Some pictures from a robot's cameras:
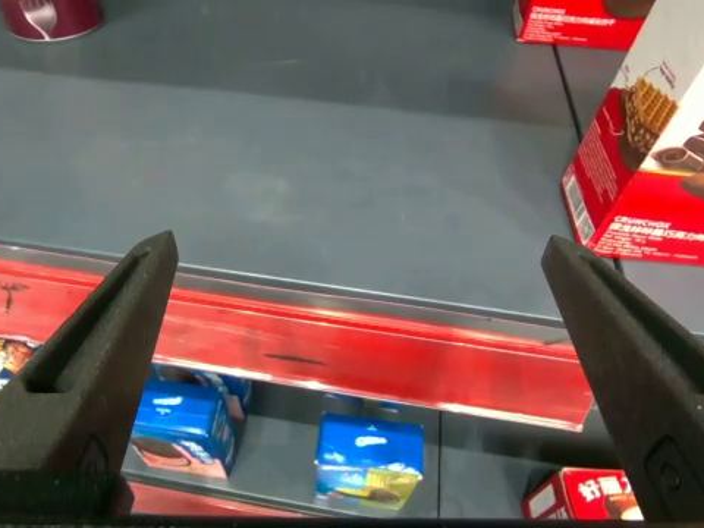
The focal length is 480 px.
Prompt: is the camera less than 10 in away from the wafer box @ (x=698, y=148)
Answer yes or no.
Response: Yes

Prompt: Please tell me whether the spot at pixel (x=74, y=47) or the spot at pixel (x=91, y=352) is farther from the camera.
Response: spot at pixel (x=74, y=47)

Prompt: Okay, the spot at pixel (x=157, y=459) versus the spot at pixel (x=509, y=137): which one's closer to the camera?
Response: spot at pixel (x=509, y=137)

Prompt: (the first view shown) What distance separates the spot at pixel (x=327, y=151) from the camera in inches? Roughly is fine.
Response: 10

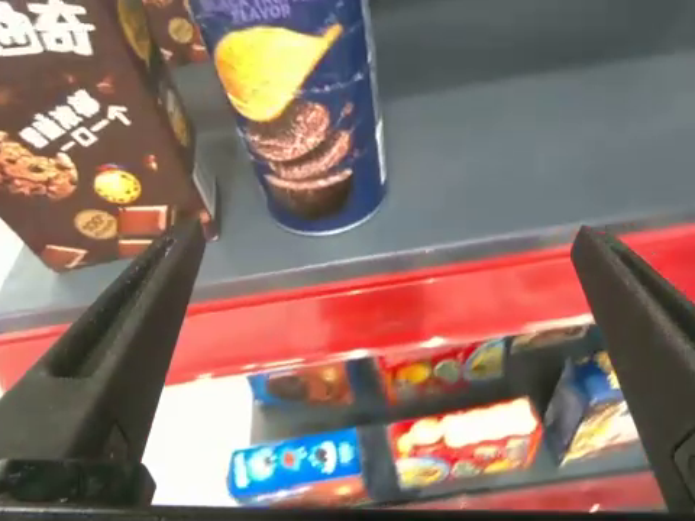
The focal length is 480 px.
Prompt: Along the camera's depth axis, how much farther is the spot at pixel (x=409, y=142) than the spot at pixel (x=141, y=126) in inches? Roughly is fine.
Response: 3

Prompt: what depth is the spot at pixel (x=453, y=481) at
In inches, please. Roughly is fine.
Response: 18

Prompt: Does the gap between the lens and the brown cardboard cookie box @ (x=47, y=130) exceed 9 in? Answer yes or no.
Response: No

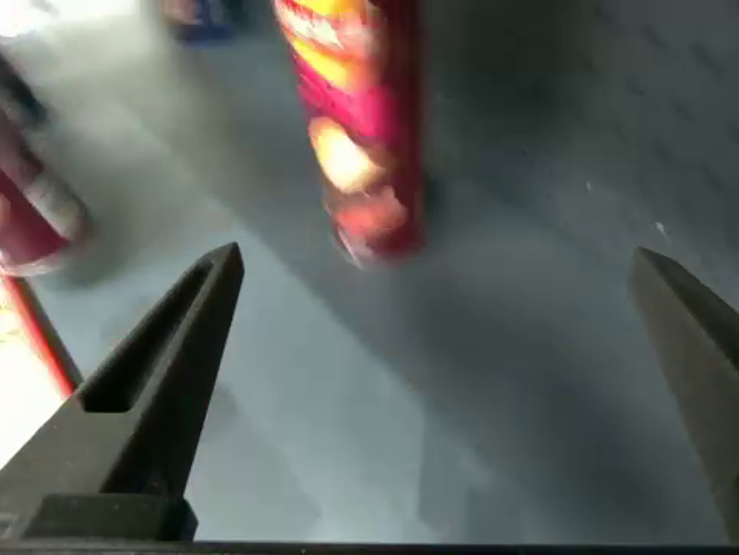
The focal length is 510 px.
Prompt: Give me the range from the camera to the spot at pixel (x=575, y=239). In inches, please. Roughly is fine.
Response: 13

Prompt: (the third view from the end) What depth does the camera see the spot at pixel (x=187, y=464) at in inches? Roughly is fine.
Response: 19

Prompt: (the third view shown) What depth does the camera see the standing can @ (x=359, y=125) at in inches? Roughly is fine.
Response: 11

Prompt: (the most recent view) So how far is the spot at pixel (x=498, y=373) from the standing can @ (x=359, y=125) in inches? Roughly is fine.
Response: 6

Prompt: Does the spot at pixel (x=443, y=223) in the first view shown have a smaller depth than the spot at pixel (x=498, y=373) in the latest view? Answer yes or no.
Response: Yes

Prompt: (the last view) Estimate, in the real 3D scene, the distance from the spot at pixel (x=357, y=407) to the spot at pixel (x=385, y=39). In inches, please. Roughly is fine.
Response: 7

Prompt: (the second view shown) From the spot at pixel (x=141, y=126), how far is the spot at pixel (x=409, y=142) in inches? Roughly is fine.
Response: 5

